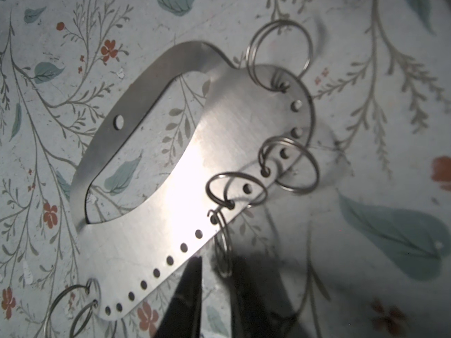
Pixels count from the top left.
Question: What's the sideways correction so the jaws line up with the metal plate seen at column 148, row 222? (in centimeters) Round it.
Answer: Probably 3 cm left.

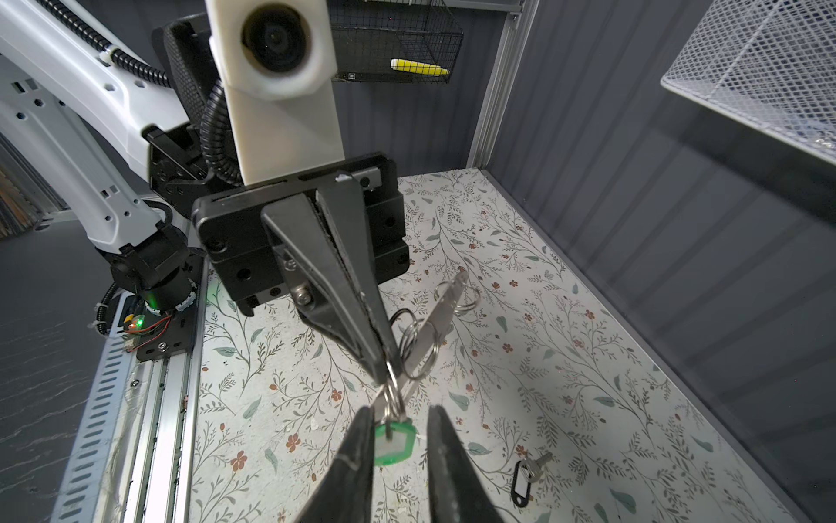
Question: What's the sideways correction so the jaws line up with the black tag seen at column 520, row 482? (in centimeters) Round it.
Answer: Probably 15 cm right.

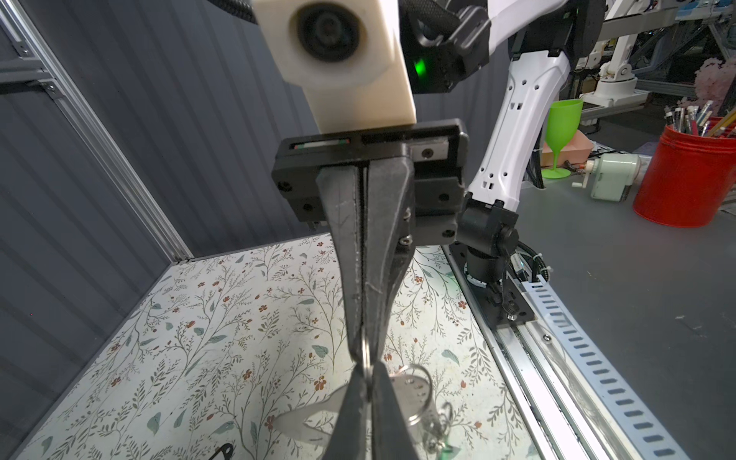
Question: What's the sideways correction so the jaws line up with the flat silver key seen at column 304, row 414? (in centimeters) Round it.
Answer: Probably 8 cm left.

